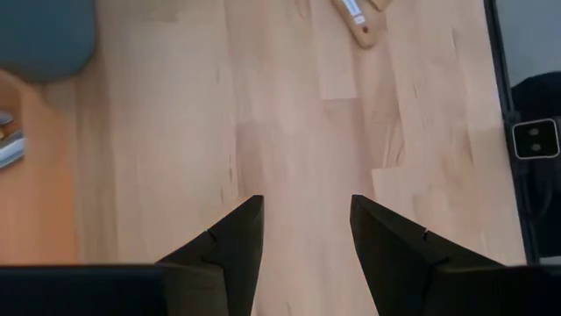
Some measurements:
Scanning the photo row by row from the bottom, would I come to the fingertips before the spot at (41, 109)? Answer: Yes
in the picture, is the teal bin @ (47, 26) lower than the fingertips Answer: No
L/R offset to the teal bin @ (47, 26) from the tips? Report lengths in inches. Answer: Left by 6.2 inches
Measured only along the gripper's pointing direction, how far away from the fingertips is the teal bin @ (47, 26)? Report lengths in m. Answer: 0.098 meters
